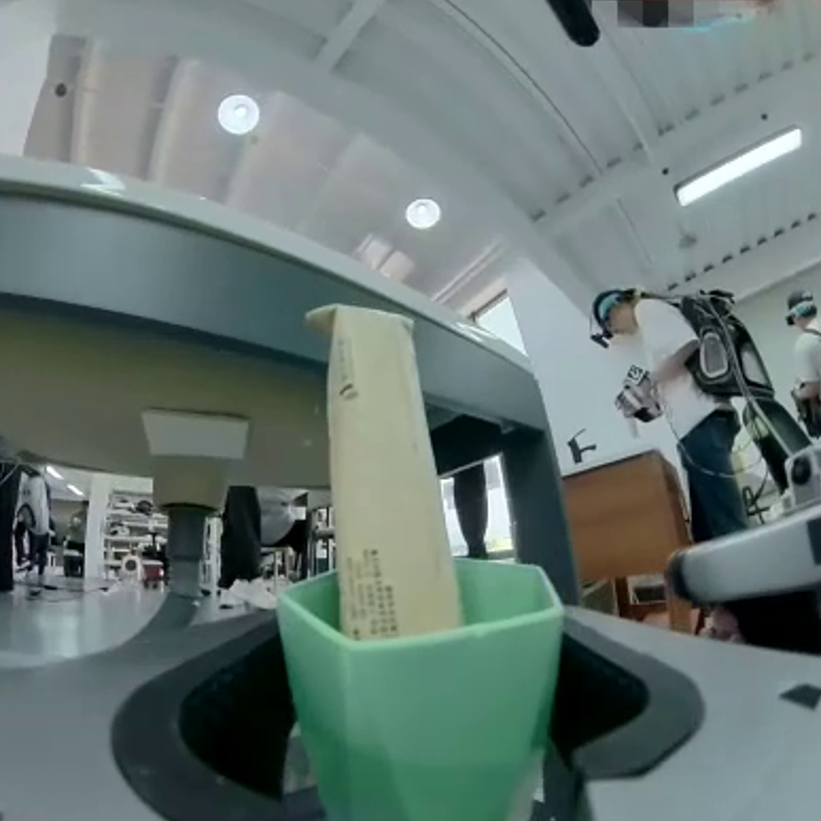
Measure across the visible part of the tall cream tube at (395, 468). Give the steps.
Physical size ≈ 3.6 cm
Edge pixels: (329, 475), (434, 464)
Apparent size = √((434 − 329)² + (475 − 464)²) = 106 px
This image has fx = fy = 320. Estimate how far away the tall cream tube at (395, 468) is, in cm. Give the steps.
Distance = focal length × physical size / apparent size = 320 × 3.6 / 106 = 10.9 cm
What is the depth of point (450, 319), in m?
0.295
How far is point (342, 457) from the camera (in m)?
0.105
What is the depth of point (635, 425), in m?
3.153
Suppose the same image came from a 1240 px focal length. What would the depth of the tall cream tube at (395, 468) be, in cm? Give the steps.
Distance = focal length × physical size / apparent size = 1240 × 3.6 / 106 = 42.1 cm
